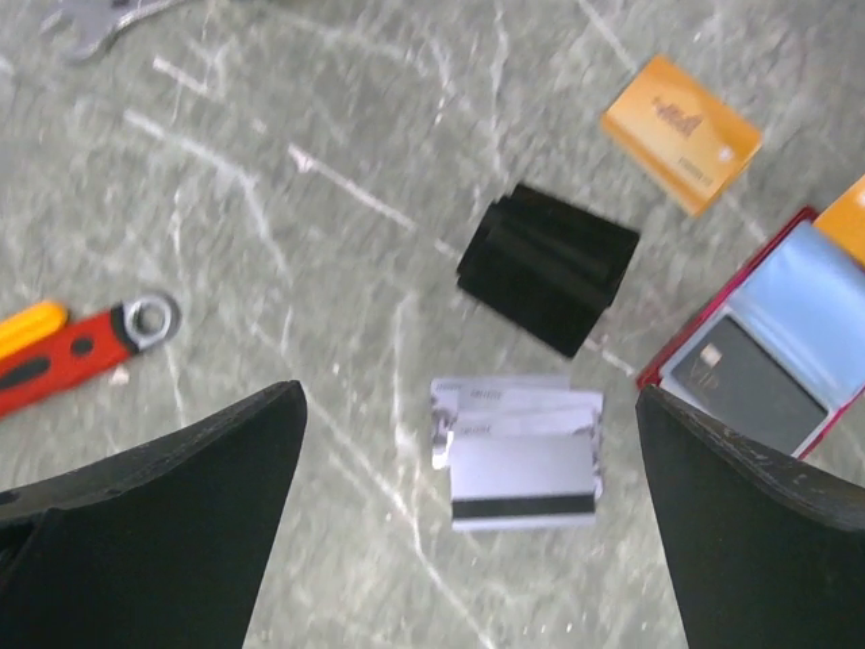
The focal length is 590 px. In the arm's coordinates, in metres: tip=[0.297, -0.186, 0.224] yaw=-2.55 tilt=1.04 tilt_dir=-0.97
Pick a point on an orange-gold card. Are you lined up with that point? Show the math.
Orange-gold card: pixel (679, 131)
Where the gripper would land if lowered vertically: (489, 407)
Offset right in the picture ≈ 0.119 m
Offset up in the picture ≈ 0.174 m
Picture right, in the arm's axes = (cos(yaw), sin(yaw)) = (cos(-2.55), sin(-2.55)) = (-0.830, -0.558)
Picture up, in the arm's axes = (-sin(yaw), cos(yaw)) = (0.558, -0.830)
Move = offset right × picture right + offset up × picture up = 0.119 × (-0.830, -0.558) + 0.174 × (0.558, -0.830) = (-0.002, -0.211) m
New position = tip + move = (0.297, -0.186) + (-0.002, -0.211) = (0.295, -0.397) m
Distance to move = √((-0.002)² + (-0.211)²) = 0.211 m
Lined up (within 0.02 m)? 0.211 ≥ 0.02, so no
